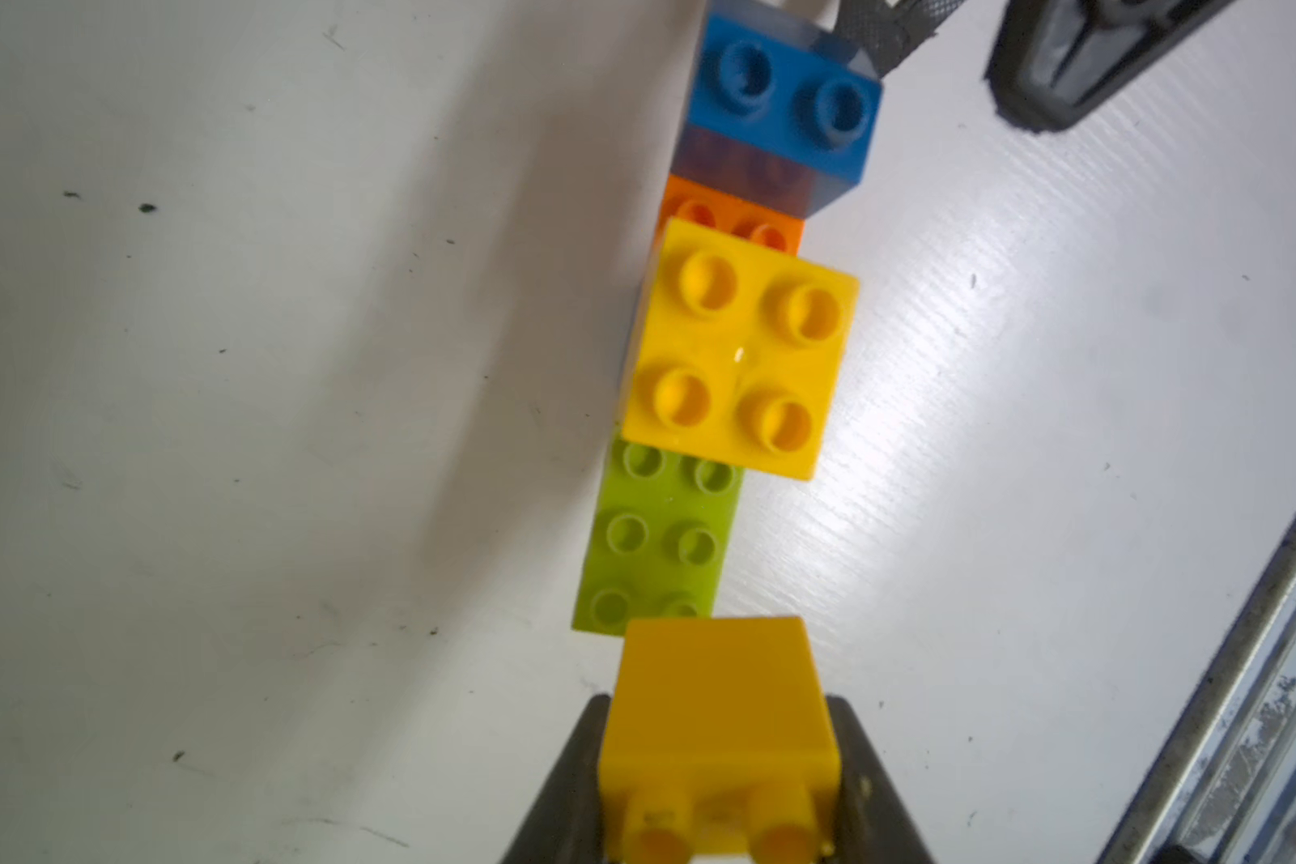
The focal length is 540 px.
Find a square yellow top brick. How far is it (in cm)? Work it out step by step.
Position in the image: (746, 312)
Opposite edges: (635, 325), (837, 376)
Span in the image = √((837 − 635)² + (376 − 325)²) = 208 px
True span ≈ 3.5 cm
Distance = focal length × true span ÷ span in the image = 540 × 3.5 ÷ 208 = 9.1 cm
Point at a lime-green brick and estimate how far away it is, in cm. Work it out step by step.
Position in the image: (665, 495)
Opposite edges: (592, 532), (723, 559)
Span in the image = √((723 − 592)² + (559 − 532)²) = 134 px
True span ≈ 2.8 cm
Distance = focal length × true span ÷ span in the image = 540 × 2.8 ÷ 134 = 11.3 cm
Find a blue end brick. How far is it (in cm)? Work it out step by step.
Position in the image: (783, 104)
Opposite edges: (691, 82), (871, 134)
Span in the image = √((871 − 691)² + (134 − 82)²) = 187 px
True span ≈ 3.1 cm
Distance = focal length × true span ÷ span in the image = 540 × 3.1 ÷ 187 = 9.0 cm
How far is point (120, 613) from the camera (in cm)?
15.3
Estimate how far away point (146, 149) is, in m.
0.14
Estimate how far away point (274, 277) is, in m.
0.15
